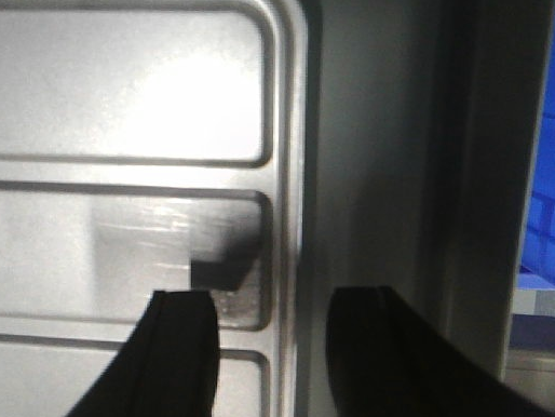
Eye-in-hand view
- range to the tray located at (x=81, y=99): 0.135 metres
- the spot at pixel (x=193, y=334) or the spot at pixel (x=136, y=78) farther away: the spot at pixel (x=136, y=78)
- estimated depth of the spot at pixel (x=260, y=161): 0.137 metres
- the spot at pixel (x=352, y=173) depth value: 0.141 metres
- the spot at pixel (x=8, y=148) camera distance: 0.141 metres
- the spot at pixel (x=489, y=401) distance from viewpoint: 0.074 metres
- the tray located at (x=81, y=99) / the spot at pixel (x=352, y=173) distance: 0.073 metres
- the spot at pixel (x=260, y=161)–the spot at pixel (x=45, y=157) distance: 0.058 metres
